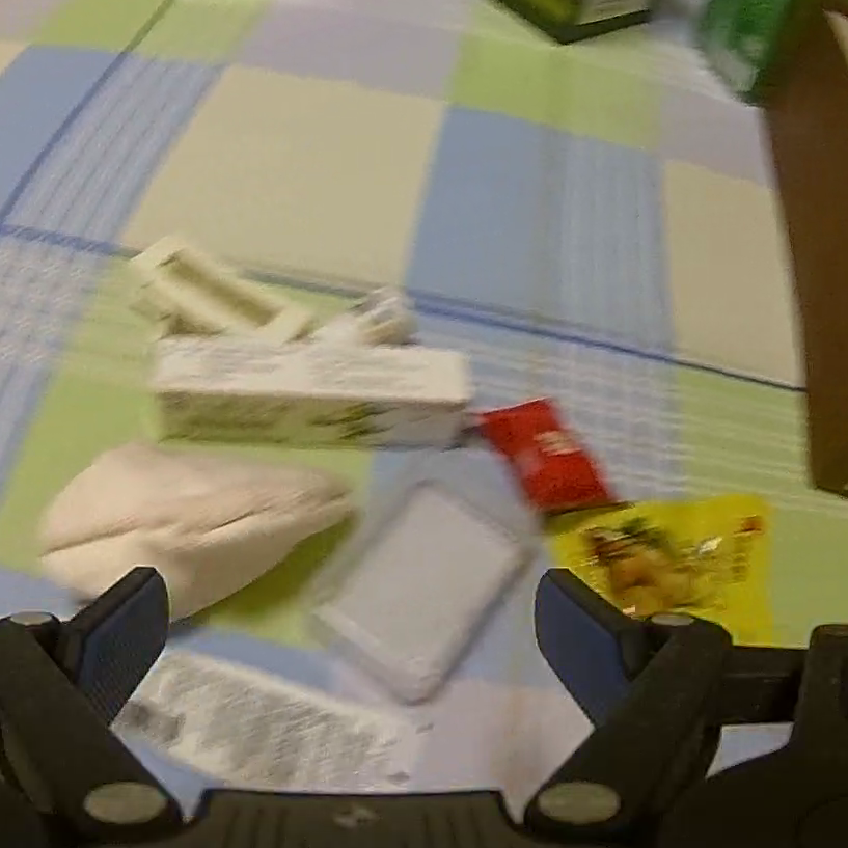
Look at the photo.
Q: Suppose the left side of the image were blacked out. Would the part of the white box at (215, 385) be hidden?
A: Yes
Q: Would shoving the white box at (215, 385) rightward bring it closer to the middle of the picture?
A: Yes
